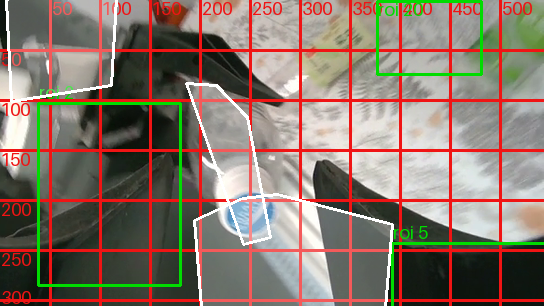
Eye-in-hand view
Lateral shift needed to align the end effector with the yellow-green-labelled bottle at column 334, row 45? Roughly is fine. Approximately 12 centimetres to the right.
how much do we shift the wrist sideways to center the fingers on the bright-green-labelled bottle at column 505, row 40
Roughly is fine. 26 centimetres to the right, approximately.
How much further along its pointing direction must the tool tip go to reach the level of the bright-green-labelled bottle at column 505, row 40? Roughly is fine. Something like 22 centimetres.
